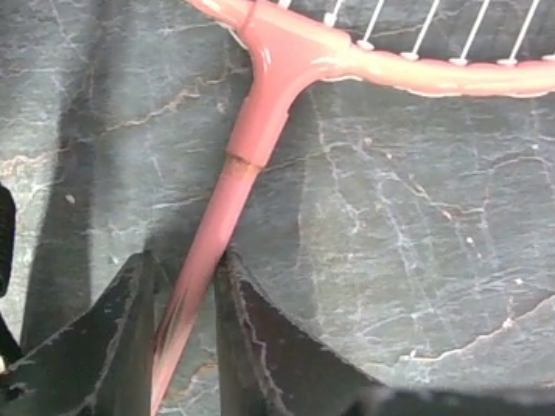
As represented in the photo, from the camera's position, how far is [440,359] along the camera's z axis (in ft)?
0.534

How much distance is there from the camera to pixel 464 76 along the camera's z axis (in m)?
0.145

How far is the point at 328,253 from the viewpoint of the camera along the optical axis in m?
0.155

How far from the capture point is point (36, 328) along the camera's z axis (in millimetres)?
153

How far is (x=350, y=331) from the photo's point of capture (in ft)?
0.523

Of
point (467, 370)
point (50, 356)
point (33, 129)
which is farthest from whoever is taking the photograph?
point (467, 370)

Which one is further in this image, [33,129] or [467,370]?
[467,370]

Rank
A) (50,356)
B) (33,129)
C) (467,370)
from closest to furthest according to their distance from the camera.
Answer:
(50,356) < (33,129) < (467,370)

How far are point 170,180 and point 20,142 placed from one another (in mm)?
35

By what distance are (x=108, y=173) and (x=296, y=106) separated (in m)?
0.044

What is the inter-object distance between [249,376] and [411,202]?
82 millimetres

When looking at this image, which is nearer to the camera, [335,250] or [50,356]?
[50,356]

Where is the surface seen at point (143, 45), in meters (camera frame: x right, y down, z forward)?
(-0.029, -0.035, 0.143)

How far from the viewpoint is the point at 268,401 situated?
7.1 centimetres

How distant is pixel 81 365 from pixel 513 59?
0.372ft

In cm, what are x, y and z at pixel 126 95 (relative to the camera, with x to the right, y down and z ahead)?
(-3.3, -2.5, 14.4)

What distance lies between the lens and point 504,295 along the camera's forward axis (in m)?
0.161

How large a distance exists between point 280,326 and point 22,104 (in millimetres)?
81

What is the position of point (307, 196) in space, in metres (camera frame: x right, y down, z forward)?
(0.006, -0.003, 0.152)

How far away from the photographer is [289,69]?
13.9cm

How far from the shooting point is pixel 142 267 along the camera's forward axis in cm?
12.9

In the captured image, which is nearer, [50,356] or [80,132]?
[50,356]
